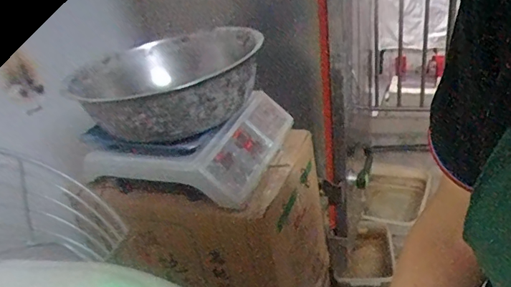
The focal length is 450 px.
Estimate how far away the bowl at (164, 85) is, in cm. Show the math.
Edge pixels: (65, 90), (263, 44)
Physical size: about 34.7 cm
Size in the image = sqrt((263 - 65)^2 + (90 - 44)^2) = 203 px
Depth = focal length * physical size / size in the image = 450 * 34.7 / 203 = 76.9 cm
